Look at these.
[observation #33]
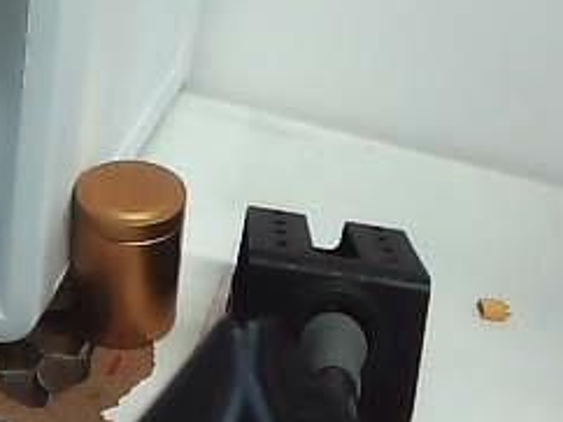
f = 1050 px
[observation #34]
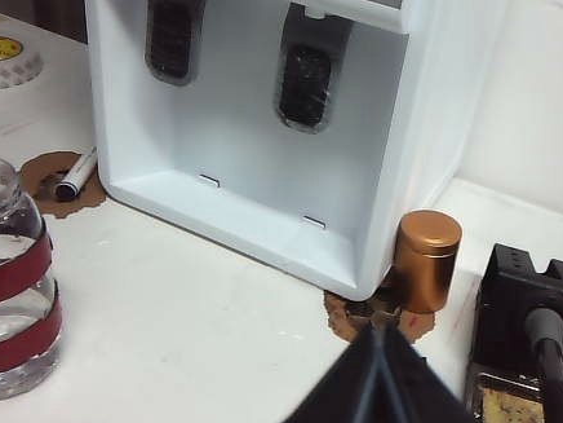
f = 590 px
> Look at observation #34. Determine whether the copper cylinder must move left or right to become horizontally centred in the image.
left
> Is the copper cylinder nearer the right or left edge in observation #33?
left
